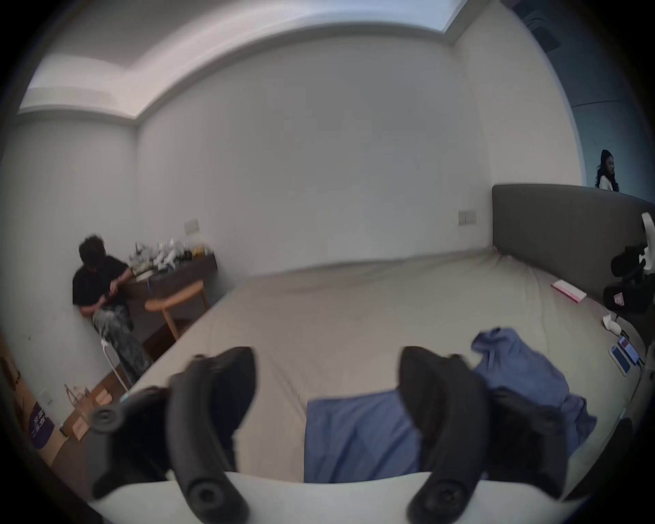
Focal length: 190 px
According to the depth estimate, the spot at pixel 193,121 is 1.09 metres from the camera.
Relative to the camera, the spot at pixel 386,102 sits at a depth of 1.00 metres.
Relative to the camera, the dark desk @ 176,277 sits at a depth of 1.01 metres.
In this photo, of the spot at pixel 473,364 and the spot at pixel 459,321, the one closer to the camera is the spot at pixel 473,364.
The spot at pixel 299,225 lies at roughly 1.30 metres from the camera.
